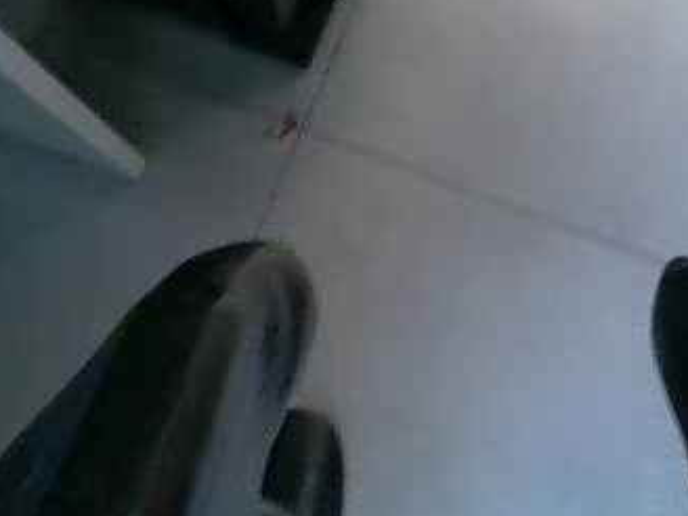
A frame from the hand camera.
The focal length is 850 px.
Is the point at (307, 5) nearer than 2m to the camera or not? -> yes
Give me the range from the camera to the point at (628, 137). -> 0.677m
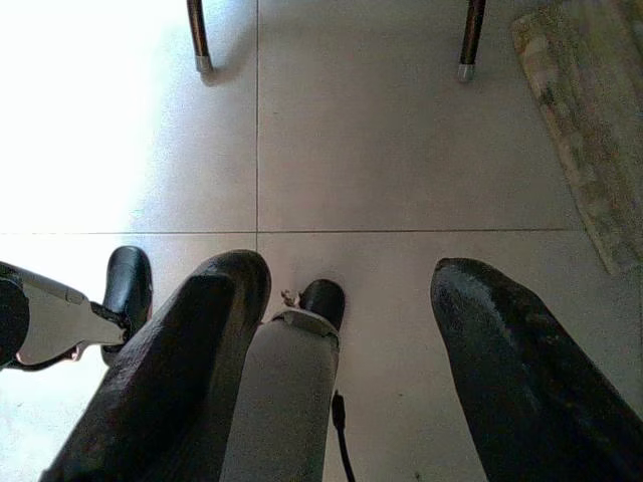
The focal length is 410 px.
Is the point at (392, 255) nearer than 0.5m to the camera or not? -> no
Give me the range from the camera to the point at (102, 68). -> 0.688m
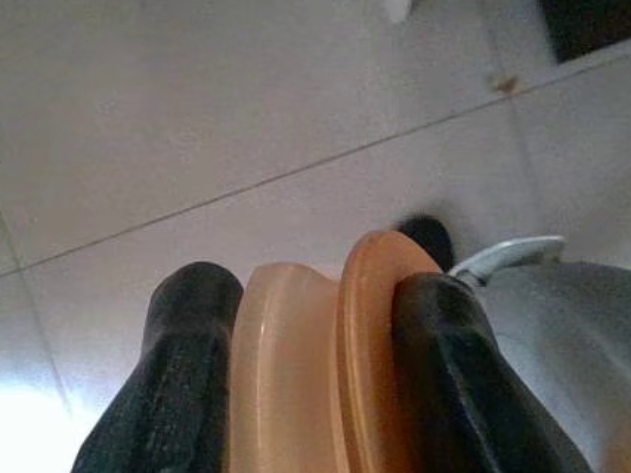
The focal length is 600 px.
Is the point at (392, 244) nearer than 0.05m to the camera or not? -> no
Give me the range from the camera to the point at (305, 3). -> 0.581m
